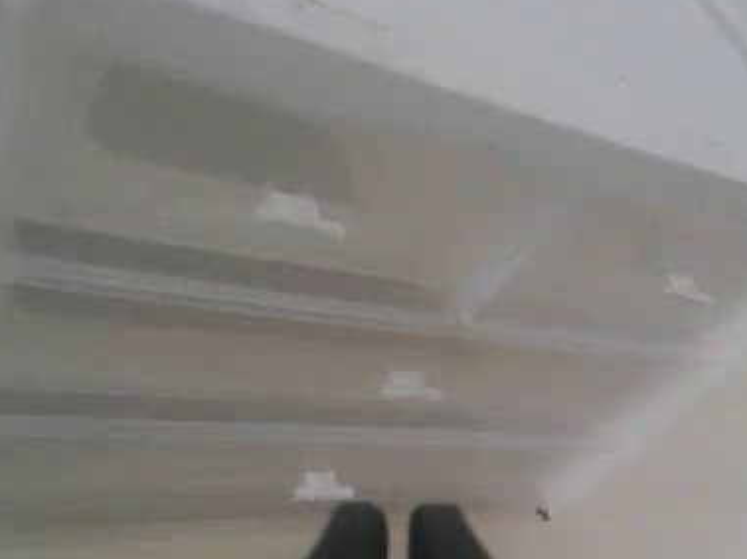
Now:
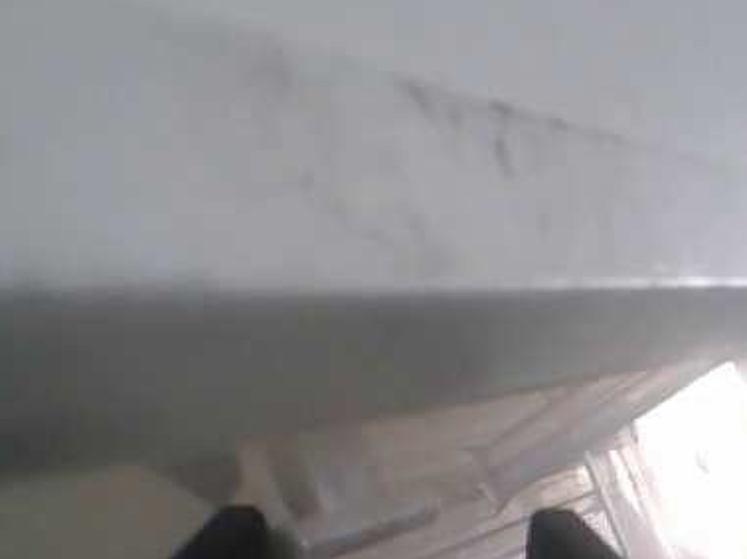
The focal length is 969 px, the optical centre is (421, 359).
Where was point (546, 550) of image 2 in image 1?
on the gripper
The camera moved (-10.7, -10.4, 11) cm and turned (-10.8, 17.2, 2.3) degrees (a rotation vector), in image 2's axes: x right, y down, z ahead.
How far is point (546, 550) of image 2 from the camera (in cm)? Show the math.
Match in image 1: it moves with the camera, so can't triangulate
Depth by eye ≈ 10.7 cm
